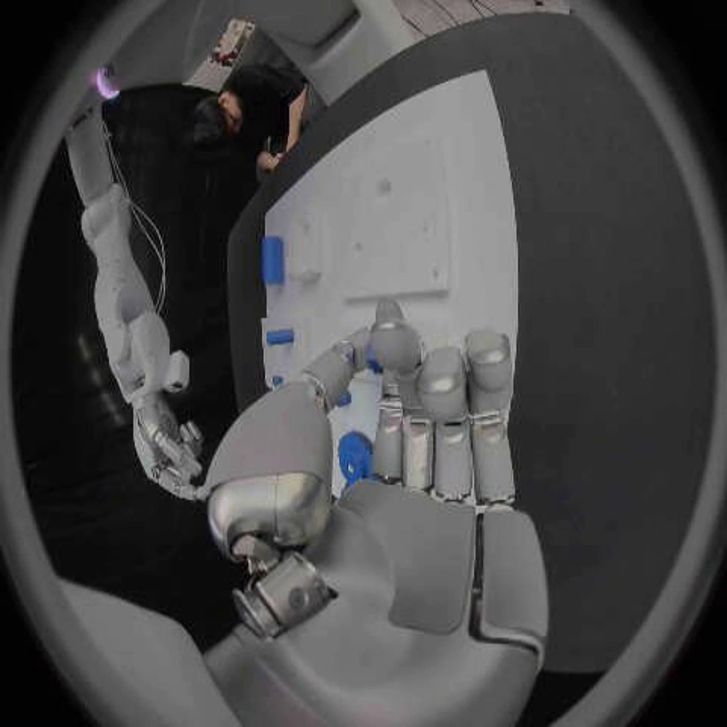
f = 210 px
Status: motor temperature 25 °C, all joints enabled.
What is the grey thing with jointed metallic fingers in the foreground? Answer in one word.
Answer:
Hand
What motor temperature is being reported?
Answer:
25 °C
Which is farther out, the point @ x=455, y=168 or point x=347, y=273?
Answer:
Point x=347, y=273.
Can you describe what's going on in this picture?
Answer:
A grey robotic hand reaches over a table with a pale board and several blue parts on it. Another robot arm hangs to the left, and a person in dark clothing is leaning over in the background.
What distance is point x=403, y=168 from the camera at? Roughly is fine.
Answer:
~0.14 m.
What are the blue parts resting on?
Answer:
They are on a white surface on top of a dark table.
